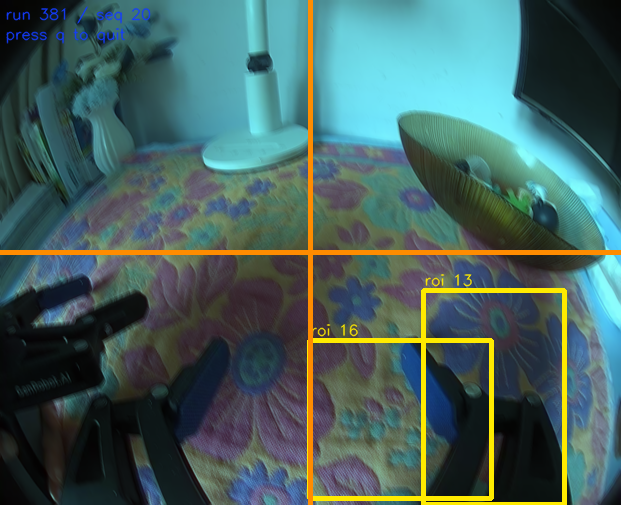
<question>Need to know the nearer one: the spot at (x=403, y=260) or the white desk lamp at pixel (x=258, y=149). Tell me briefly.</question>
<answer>The spot at (x=403, y=260), by the look of it.</answer>
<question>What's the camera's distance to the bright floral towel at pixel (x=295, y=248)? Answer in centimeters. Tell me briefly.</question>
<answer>17.5cm from the camera.</answer>
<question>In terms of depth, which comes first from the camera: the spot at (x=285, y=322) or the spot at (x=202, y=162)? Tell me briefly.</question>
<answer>The spot at (x=285, y=322).</answer>
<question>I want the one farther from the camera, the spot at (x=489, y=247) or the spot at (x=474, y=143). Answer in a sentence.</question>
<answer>The spot at (x=474, y=143) is deeper.</answer>
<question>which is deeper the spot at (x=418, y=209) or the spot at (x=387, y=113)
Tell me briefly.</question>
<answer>Farther: the spot at (x=387, y=113)</answer>
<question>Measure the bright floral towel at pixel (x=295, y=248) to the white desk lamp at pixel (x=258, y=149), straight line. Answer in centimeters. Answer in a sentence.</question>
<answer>It comes to 17.7cm.</answer>
